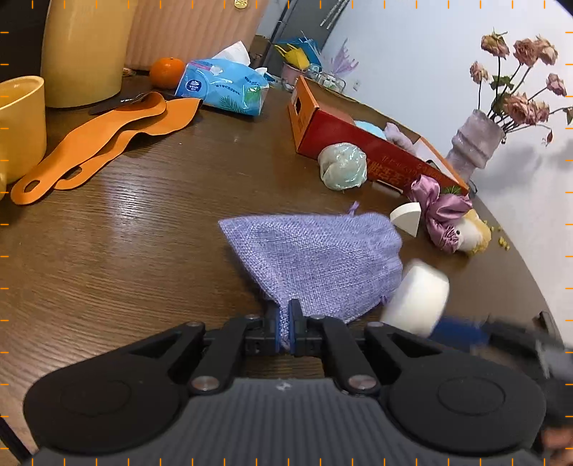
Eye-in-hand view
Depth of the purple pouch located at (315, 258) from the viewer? 6.3 in.
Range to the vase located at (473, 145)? 23.5 in.
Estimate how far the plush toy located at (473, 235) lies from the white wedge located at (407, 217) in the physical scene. 5.3 in.
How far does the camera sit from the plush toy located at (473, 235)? 13.2 in.
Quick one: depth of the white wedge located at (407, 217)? 12.5 in.
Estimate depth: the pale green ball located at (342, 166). 11.8 in.
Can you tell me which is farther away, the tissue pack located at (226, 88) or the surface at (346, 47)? The surface at (346, 47).
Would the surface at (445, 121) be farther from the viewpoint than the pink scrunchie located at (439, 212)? Yes.
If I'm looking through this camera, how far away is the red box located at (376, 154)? 13.9 in.
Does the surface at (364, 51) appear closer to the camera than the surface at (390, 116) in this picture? No.
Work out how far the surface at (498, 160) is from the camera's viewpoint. 27.7 in.
